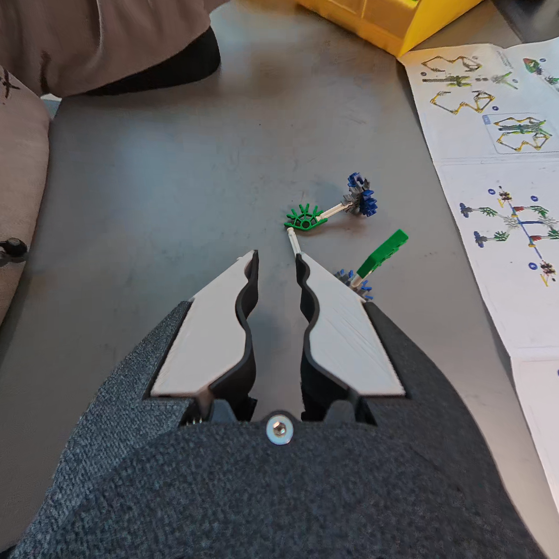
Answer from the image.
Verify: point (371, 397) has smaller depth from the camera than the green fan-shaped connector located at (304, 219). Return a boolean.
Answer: true
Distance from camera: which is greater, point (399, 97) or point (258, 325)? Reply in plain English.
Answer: The more distant is point (399, 97).
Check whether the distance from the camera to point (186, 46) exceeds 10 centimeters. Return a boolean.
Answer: true
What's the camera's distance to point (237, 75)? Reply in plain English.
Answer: Around 28.6 centimeters.
